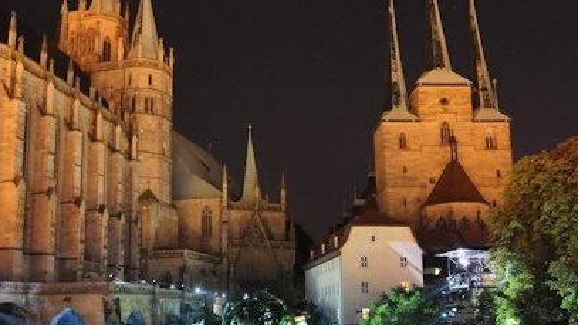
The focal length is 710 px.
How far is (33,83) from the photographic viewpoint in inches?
1730

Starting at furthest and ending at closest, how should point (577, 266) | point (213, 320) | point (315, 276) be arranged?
point (315, 276) > point (213, 320) > point (577, 266)

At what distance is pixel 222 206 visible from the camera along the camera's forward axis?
66.6 m

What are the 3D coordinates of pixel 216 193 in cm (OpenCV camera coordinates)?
(-680, 293, 6657)

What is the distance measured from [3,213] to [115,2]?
1515 inches

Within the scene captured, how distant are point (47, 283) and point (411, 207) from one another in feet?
112

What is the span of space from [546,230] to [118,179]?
37.2 meters

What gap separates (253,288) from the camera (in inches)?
2599

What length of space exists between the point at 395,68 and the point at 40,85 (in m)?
35.0

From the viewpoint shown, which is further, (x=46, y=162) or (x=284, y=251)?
(x=284, y=251)

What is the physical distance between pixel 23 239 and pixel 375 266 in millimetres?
23145

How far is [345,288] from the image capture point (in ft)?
160

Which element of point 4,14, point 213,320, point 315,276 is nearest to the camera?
point 213,320

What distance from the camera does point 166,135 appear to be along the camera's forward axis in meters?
64.6

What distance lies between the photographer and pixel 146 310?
139 ft

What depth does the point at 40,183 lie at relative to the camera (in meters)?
43.0

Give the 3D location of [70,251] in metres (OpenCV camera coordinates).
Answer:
(-14.15, 5.79, 45.29)

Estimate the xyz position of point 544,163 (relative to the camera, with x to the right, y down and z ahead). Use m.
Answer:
(8.58, 0.06, 24.79)

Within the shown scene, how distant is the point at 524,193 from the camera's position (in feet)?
84.9

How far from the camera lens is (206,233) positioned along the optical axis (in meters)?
66.4

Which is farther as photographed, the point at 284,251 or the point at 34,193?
the point at 284,251

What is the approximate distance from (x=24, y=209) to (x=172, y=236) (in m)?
24.2

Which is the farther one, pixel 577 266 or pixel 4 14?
pixel 4 14
